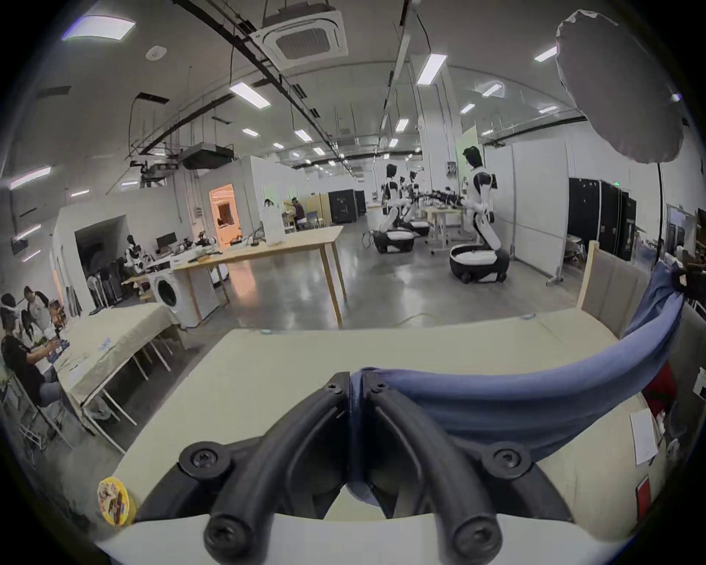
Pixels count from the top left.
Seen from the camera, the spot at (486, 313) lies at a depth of 5.3 feet.
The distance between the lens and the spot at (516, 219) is 8.0 feet.
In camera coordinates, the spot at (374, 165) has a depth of 22.8 feet.
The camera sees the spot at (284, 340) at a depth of 3.0 feet.
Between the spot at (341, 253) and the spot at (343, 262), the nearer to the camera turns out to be the spot at (343, 262).
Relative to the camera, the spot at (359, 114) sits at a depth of 19.7 feet.
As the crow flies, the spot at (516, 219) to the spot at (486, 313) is 6.4 feet.
